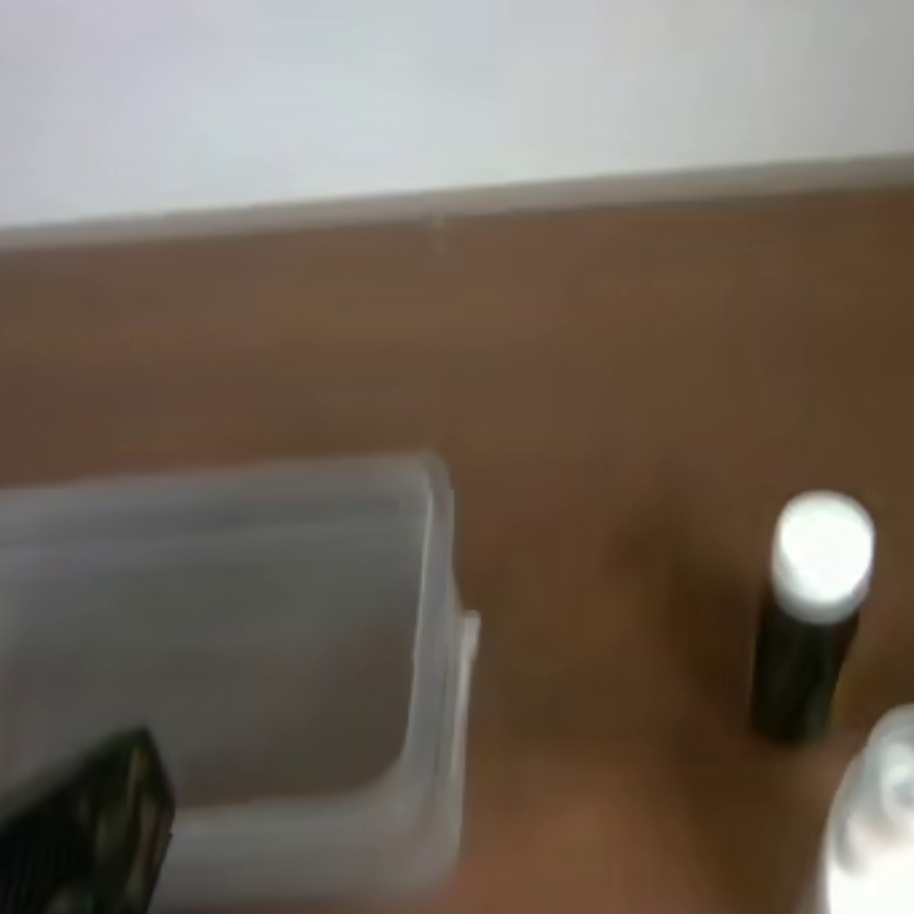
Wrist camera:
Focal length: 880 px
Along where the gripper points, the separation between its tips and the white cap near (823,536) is 159 mm.
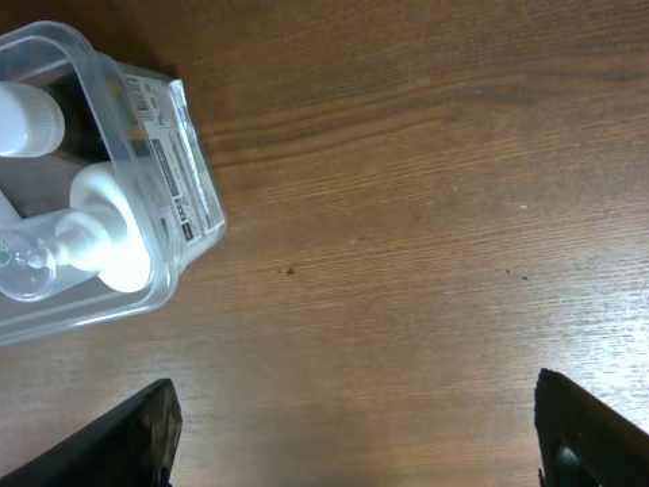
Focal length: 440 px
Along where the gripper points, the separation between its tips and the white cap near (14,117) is 109 mm.
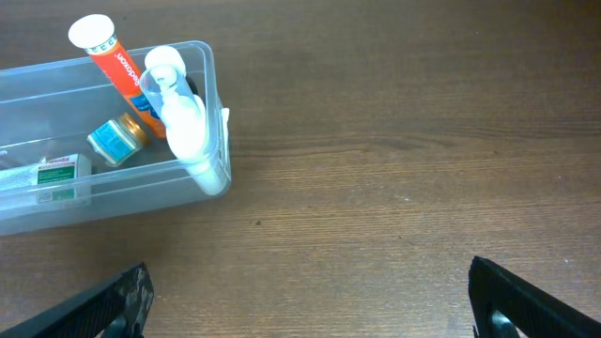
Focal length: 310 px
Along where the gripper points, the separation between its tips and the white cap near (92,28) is 196 mm.
